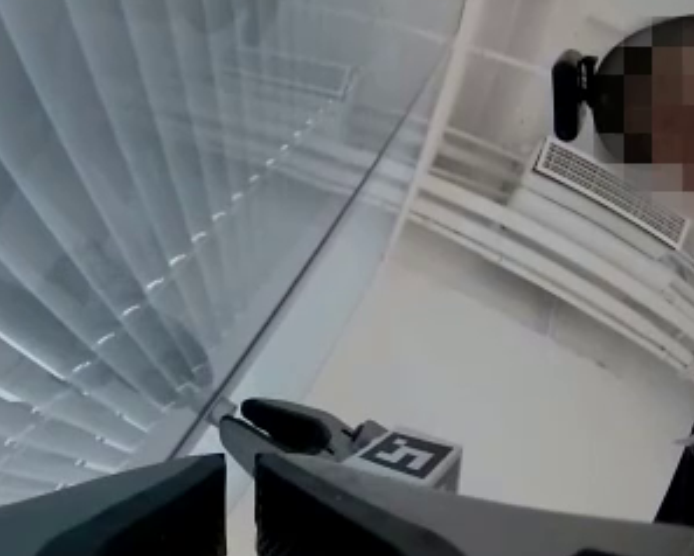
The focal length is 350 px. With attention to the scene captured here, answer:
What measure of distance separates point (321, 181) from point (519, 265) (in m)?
1.57

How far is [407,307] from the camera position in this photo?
164.2cm

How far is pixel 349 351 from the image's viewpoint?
146.3 cm

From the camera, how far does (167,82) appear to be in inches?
5.06

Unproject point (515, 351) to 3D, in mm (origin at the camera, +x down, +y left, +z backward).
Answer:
(324, -774, -1610)

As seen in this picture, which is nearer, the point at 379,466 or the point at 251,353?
the point at 379,466

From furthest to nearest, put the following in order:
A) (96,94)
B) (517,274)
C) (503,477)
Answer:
(517,274) > (503,477) > (96,94)

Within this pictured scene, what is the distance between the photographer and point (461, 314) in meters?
1.67

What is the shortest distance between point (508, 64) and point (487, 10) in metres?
0.26

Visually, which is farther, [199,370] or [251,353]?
[251,353]

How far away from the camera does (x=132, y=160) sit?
12.8 centimetres

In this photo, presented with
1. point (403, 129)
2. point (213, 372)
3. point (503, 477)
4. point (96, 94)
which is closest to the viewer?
point (96, 94)

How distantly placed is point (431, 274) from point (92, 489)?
177.3 cm

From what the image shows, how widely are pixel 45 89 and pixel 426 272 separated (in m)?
1.76

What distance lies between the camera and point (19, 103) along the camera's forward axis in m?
0.07

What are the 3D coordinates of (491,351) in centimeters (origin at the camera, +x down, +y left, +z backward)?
(32.0, -65.4, -159.0)

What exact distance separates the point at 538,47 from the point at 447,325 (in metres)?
1.31

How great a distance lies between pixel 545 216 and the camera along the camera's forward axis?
1618mm

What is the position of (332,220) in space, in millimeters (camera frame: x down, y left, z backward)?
(-74, 17, -459)

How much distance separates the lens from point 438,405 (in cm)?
140.6

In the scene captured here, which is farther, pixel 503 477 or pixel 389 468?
pixel 503 477

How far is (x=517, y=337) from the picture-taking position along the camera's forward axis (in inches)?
65.07

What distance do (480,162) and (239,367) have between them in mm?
1833
